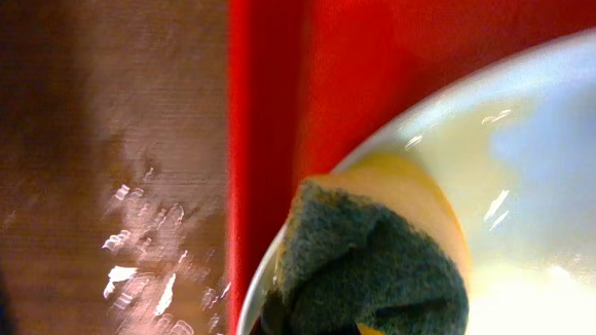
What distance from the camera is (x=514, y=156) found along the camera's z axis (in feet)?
0.275

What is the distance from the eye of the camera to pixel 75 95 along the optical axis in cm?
9.4

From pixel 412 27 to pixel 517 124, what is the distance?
3.6cm

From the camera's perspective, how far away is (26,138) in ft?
0.326

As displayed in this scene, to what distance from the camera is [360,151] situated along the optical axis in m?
0.089

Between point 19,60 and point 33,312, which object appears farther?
point 33,312

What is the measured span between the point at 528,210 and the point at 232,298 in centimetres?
9.3

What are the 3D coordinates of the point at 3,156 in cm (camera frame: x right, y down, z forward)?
(-8.8, -0.3, 10.2)

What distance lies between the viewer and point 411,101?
0.084m

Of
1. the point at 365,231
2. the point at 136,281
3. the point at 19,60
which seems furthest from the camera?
the point at 136,281

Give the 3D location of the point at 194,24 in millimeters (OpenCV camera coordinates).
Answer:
(-26, -36, 85)

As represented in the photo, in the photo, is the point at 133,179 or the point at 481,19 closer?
the point at 481,19

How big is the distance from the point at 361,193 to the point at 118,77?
0.071m

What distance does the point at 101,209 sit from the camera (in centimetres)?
10.5

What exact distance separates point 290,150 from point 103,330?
98 millimetres

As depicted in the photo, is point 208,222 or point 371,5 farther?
point 208,222

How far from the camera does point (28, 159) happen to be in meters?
0.102

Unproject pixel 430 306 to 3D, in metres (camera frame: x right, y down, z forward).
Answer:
(0.031, 0.032, 0.076)

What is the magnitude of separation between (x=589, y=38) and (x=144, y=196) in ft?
0.403

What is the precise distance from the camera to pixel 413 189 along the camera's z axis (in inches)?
3.23

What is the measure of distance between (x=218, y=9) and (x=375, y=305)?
0.261 feet

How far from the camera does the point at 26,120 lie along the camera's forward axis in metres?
0.098

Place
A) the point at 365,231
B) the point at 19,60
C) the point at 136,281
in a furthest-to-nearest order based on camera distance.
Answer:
the point at 136,281 → the point at 19,60 → the point at 365,231
